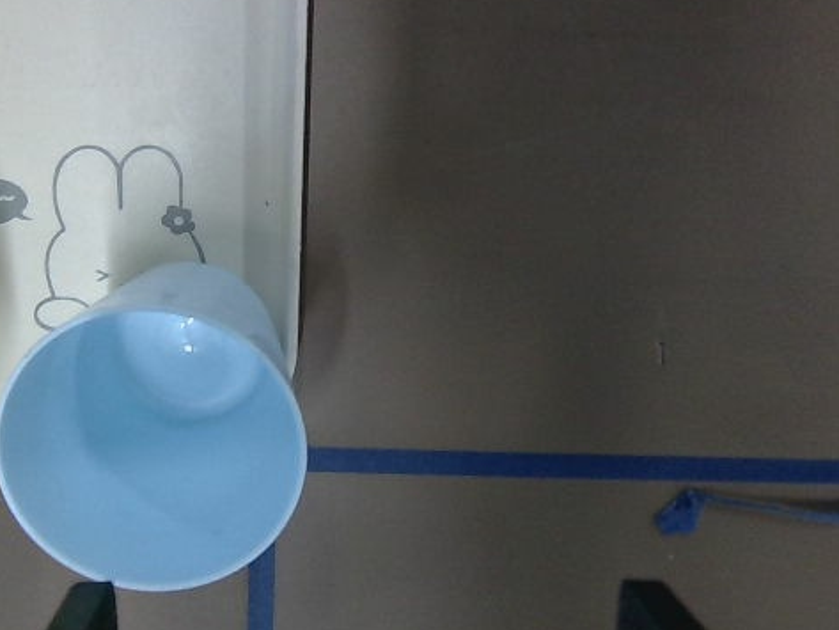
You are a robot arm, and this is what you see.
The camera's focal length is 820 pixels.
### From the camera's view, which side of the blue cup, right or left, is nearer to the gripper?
right

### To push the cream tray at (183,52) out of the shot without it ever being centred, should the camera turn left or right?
right

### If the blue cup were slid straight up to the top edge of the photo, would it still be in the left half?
yes

